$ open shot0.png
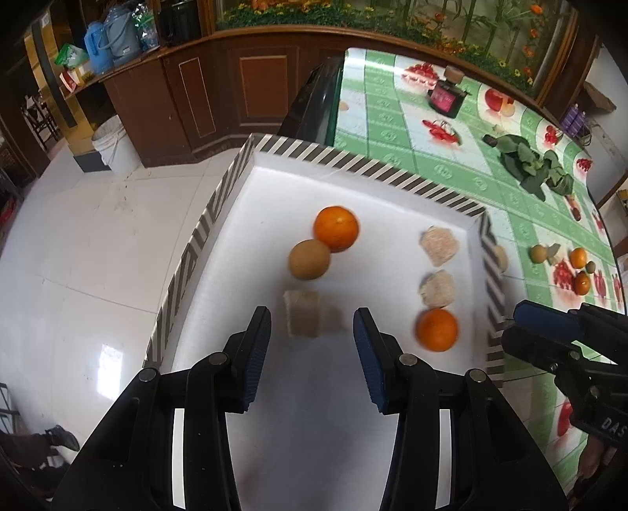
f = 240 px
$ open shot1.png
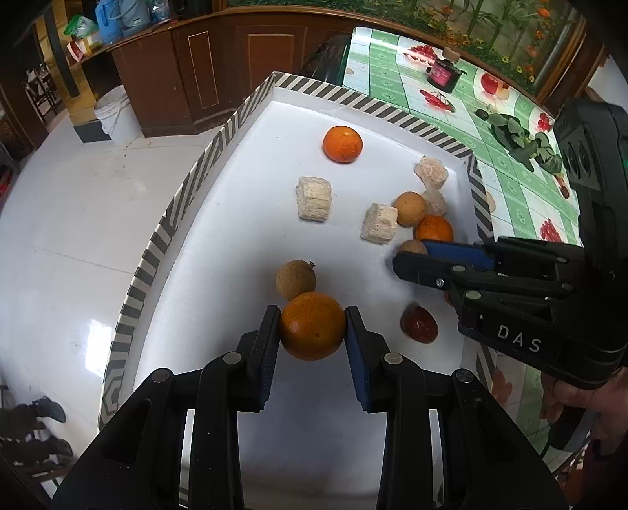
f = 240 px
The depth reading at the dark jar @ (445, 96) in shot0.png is 29.4 centimeters.
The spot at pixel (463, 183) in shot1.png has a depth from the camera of 21.3 centimeters.
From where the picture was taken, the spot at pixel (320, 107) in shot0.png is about 28.4 centimeters away.
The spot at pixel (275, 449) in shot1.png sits 11.1 centimeters from the camera.
